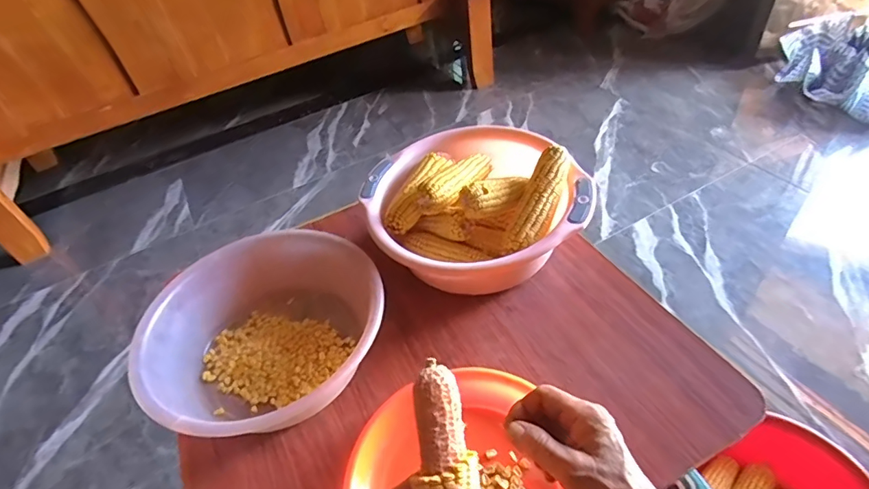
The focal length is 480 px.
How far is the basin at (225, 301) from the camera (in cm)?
58.8
